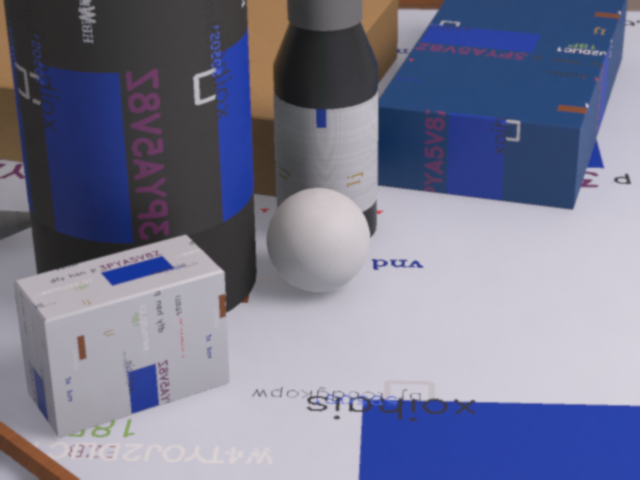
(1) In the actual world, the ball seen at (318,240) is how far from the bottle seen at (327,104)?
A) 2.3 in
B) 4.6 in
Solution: A
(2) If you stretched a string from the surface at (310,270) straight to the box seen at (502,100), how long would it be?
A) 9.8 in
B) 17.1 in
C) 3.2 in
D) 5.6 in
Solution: D
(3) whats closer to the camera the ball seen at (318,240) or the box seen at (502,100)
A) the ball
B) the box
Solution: A
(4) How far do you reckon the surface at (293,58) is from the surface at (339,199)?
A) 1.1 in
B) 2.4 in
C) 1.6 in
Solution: B
